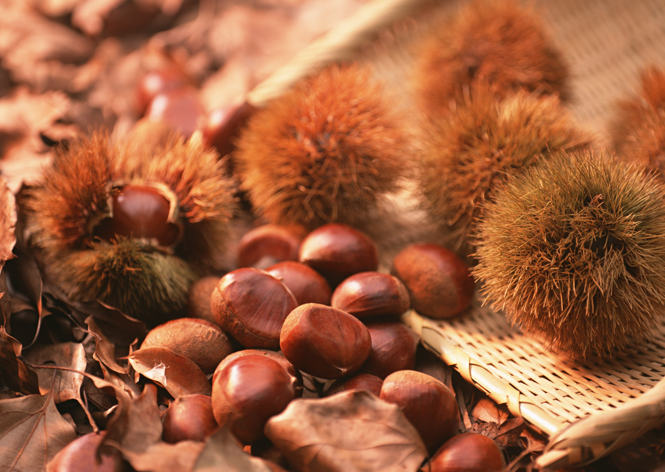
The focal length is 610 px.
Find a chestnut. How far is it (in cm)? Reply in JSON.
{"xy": [324, 341], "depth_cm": 20.1}
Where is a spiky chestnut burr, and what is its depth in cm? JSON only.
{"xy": [123, 234], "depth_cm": 24.3}
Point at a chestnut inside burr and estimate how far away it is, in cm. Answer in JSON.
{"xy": [139, 216], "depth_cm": 24.4}
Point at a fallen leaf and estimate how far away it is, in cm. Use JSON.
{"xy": [60, 376], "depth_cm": 21.2}
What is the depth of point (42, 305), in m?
0.231
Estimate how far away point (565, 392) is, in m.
0.209
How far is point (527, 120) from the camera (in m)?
0.247
